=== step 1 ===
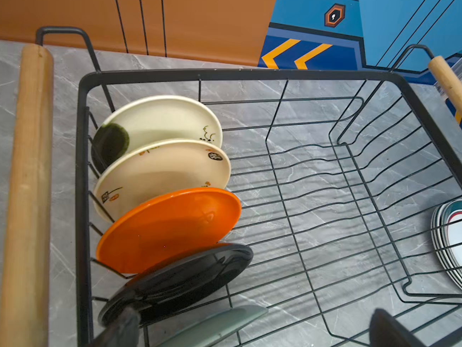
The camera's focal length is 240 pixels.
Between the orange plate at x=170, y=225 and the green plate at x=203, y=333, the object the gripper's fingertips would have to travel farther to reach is the orange plate.
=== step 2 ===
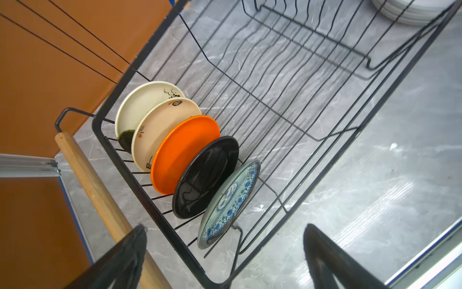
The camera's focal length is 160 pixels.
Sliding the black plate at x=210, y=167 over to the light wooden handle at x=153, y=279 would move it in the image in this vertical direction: down.
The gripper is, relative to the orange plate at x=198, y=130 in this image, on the right.
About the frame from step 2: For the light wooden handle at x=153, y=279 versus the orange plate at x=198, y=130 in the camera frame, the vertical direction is down.
